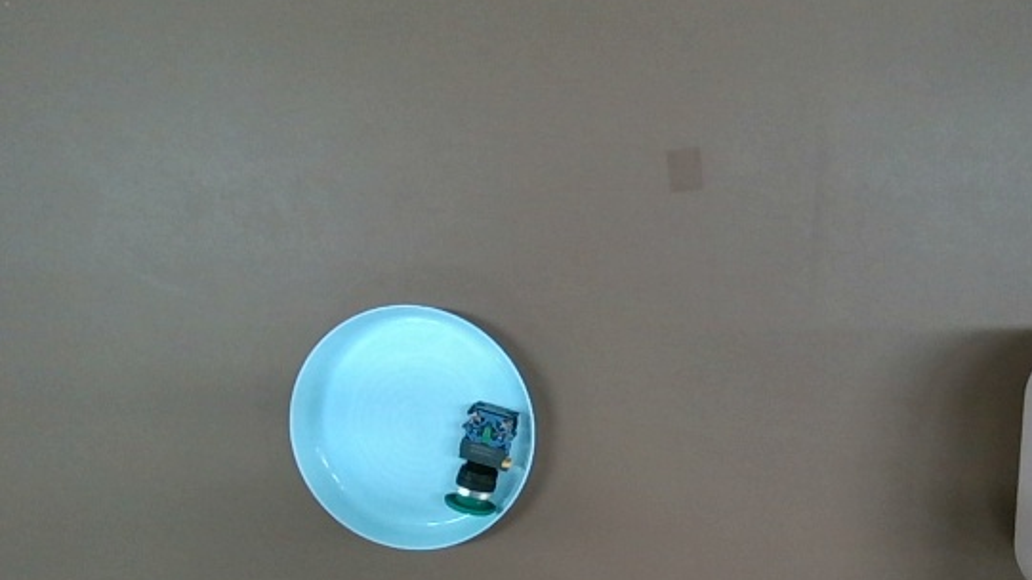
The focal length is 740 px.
**Tell me how far into the scene the light blue plate @ (388, 386) sits, measured from the camera. (in centimeters) A rough figure will do. Digits only.**
56

**Can you estimate how wide the light blue plate @ (388, 386) actually is in centimeters? A rough figure will do. Digits only.**
18

